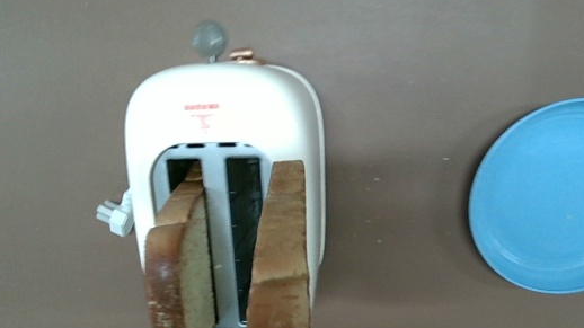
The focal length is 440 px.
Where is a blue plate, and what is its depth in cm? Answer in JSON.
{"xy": [568, 196], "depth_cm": 44.3}
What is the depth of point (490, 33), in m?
0.41
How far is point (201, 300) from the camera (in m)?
0.30
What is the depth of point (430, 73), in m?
0.42
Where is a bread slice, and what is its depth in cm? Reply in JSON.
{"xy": [177, 260], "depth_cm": 24.8}
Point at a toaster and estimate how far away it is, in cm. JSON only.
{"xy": [235, 116], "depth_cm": 28.6}
